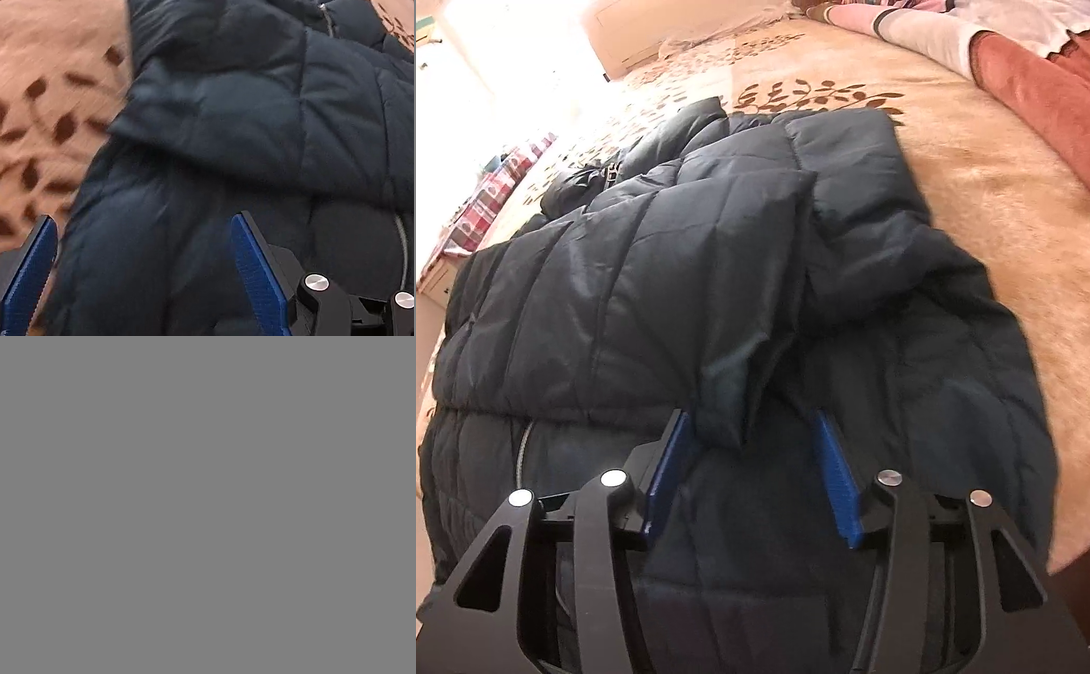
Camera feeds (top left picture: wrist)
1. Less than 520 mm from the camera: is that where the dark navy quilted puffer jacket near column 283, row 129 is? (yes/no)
Yes.
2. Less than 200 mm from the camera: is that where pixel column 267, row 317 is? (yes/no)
Yes.
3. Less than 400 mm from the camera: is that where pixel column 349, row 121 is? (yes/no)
Yes.
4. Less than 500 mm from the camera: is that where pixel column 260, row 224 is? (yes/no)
Yes.
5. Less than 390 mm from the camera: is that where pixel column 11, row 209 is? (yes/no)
Yes.
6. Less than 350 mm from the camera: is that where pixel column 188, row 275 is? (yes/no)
Yes.
